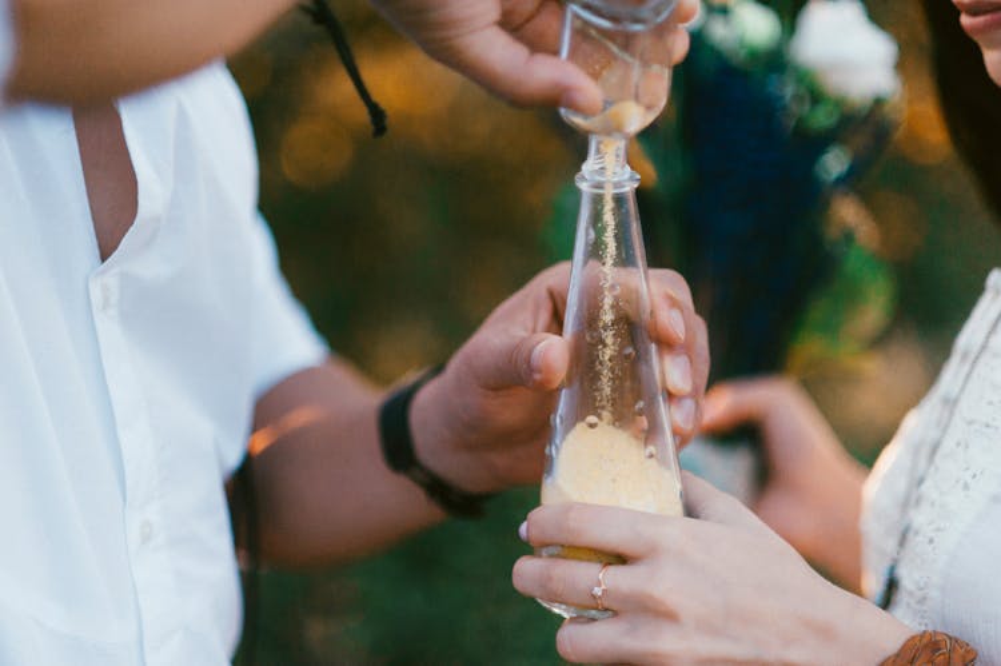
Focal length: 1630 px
What's the distance to the surface at 786,220 from the camera position (centimetres)? 98.8 cm
From the camera, how far is the narrow glass vase near 609,365 (centimetres)? 67.2 cm
Is the gap between the camera and the black wristwatch near 409,459 smaller than 40 cm? True or false? False
please estimate depth for the surface at 973,519
(in centimetres) 73.3 cm
how far apart the black wristwatch near 409,459 and the narrow glass vase near 609,365
(in centimetres) 20.1 cm
Measure the straight-line distance from the surface at 786,220 to the surface at 973,519. (in centimetres) 29.9 cm
What's the z-distance of the surface at 581,27 from the camera (centimetres)? 61.0 cm
